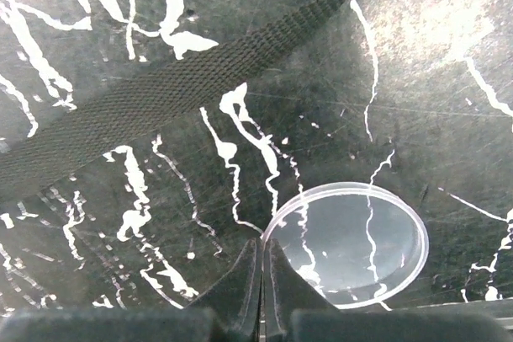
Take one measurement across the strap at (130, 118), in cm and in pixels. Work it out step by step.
True size ≈ 1.8 cm
Endpoints: (114, 87), (139, 136)
Size in pixels = √((139 − 114)² + (136 − 87)²) = 55 px
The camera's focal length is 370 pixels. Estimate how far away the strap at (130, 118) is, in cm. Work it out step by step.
Distance from the camera = focal length × true size / size in pixels = 370 × 1.8 / 55 = 12.1 cm
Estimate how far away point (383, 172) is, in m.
0.132
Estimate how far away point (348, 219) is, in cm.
14.6
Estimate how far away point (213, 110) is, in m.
0.124
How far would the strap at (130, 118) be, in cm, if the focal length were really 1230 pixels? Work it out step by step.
Distance from the camera = focal length × true size / size in pixels = 1230 × 1.8 / 55 = 40.3 cm
